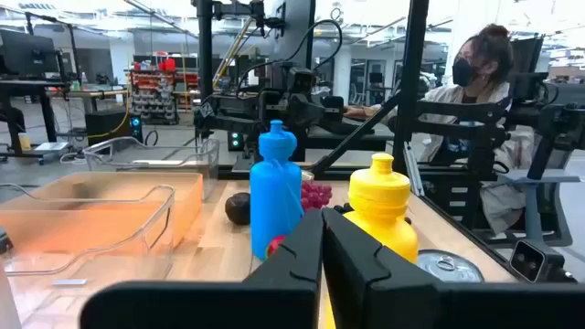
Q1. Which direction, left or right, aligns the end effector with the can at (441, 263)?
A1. right

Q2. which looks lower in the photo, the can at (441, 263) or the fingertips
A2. the can at (441, 263)

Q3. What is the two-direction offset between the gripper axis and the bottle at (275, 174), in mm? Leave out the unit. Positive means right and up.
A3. (-36, -85)

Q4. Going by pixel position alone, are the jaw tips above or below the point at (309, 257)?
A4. above

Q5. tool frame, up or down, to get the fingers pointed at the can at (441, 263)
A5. down

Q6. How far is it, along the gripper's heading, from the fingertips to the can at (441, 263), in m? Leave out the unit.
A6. 0.221

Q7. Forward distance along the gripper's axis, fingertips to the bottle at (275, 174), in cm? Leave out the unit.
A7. 26.2

